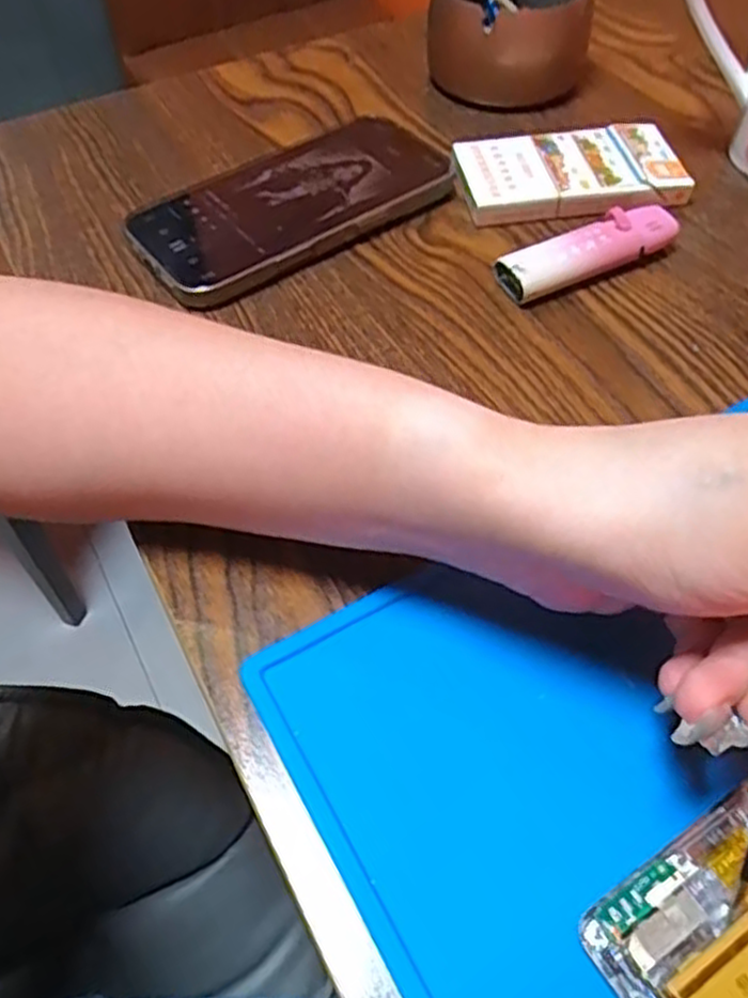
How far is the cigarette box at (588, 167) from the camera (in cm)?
38.3
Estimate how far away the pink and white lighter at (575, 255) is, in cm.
34.3
